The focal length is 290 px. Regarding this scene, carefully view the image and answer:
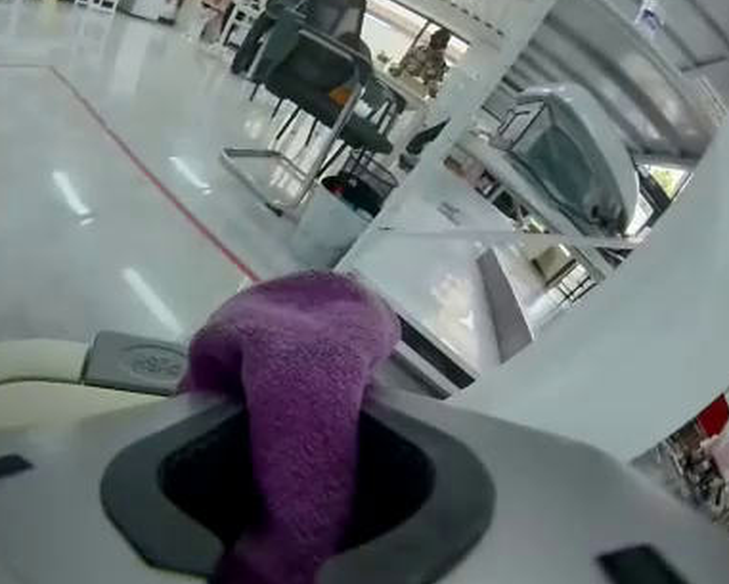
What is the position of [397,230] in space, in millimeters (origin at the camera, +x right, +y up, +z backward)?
(78, 141, -669)

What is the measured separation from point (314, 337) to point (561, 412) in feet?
1.910

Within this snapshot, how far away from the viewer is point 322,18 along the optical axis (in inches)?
33.75

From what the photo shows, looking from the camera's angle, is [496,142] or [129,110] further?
[129,110]

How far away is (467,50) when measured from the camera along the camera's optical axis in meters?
3.710

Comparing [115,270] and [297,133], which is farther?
[297,133]

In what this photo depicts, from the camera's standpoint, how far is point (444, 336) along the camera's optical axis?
832 mm

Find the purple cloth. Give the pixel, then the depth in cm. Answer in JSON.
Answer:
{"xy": [286, 408], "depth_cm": 7.7}

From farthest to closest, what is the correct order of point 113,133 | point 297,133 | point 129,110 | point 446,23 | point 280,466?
1. point 446,23
2. point 297,133
3. point 129,110
4. point 113,133
5. point 280,466

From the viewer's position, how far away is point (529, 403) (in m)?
0.529

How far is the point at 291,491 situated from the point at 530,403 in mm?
583

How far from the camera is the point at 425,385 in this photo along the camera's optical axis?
90.1 cm

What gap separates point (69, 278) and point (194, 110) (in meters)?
1.333

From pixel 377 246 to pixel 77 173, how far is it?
0.975m

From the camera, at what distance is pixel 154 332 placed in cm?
49.2

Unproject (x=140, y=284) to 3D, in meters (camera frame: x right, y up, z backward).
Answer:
(-0.492, 0.001, -0.527)

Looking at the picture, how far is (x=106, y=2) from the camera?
1535 millimetres

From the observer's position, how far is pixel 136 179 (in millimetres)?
684
